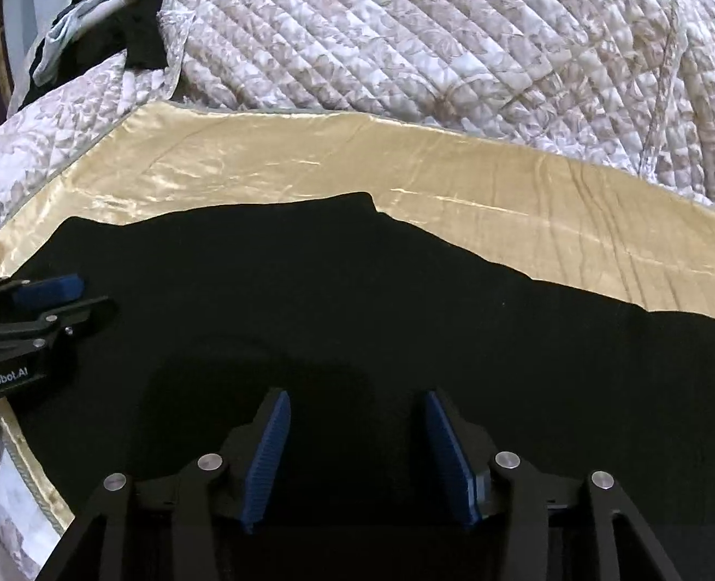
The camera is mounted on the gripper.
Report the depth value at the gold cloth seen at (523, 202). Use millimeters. 234 mm
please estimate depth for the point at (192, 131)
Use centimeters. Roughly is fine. 39 cm
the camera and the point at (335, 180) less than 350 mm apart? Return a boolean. true
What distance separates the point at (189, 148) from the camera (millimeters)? 356 mm
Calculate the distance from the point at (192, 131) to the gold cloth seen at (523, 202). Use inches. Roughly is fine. 17 in
